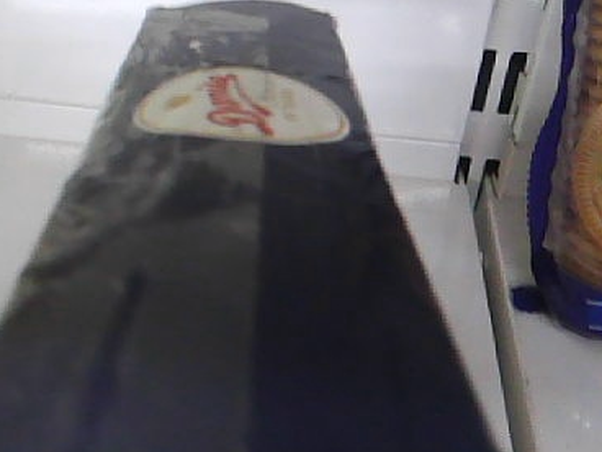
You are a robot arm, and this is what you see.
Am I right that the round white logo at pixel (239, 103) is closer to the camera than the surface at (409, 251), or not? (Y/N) N.
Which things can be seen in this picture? A dark package with an oval label, a blue-edged package showing golden-brown contents, and white shelving with a slotted metal upright are in view.
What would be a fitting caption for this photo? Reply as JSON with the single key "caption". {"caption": "A dark package with an oval label on a white shelf"}
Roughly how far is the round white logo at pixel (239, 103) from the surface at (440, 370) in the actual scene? 5.7 cm.
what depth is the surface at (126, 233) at 8.3 cm.
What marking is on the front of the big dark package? It has a cream-white oval label with red script lettering.
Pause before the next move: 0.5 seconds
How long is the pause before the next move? The pause before the next move is 0.5 seconds.
